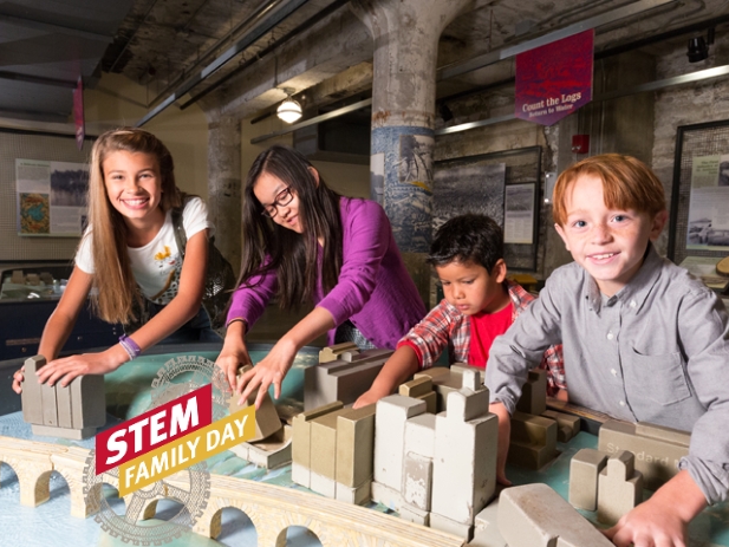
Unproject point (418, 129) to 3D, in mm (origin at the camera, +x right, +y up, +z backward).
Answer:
(400, 1068, -4025)

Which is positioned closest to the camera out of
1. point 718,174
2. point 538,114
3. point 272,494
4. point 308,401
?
point 272,494

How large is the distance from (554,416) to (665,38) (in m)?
5.21

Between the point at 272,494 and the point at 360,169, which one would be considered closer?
the point at 272,494

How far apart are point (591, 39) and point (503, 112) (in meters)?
3.90

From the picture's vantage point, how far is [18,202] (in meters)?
7.23

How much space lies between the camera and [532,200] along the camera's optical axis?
22.6ft

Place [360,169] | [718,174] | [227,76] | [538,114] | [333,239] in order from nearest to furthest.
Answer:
[333,239], [538,114], [718,174], [227,76], [360,169]

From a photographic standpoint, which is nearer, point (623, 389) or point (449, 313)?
point (623, 389)

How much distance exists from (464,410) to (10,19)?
4313mm

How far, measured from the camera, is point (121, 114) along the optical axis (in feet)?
27.1

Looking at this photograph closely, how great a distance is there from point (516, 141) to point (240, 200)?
4189 millimetres

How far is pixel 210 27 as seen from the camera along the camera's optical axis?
6322 mm

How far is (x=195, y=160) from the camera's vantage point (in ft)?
28.4

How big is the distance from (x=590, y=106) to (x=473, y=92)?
2.11 m

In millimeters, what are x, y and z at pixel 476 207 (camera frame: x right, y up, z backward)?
(1590, 940, -7739)

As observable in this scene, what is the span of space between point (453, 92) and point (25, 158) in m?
5.91

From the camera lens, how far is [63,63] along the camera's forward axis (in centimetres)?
480

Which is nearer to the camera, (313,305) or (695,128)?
(313,305)

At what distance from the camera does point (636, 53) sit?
5575mm

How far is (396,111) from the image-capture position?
400 centimetres

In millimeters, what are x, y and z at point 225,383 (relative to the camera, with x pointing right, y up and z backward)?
(-271, -214, -1048)

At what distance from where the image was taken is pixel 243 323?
1.62 meters
